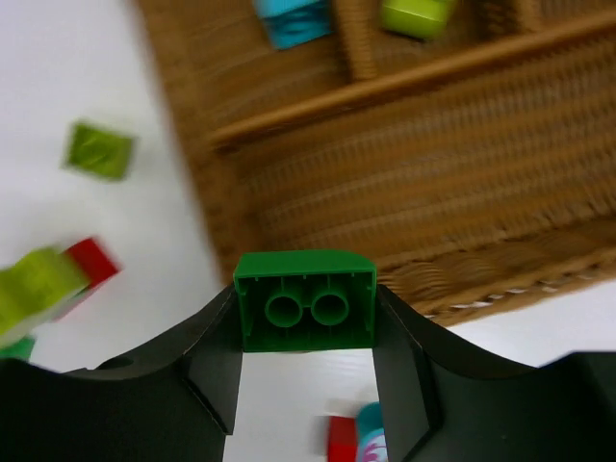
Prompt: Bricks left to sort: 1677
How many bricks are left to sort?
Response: There are 1677 bricks left to sort.

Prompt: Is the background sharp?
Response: No, the background is blurry and out of focus.

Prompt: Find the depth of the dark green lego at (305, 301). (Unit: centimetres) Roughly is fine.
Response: approximately 12cm

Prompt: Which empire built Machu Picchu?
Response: The Inca Empire.

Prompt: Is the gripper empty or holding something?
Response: Holding something.

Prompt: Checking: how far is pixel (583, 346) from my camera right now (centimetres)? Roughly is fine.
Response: approximately 26cm

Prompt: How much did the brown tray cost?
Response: Can't tell from the photo.

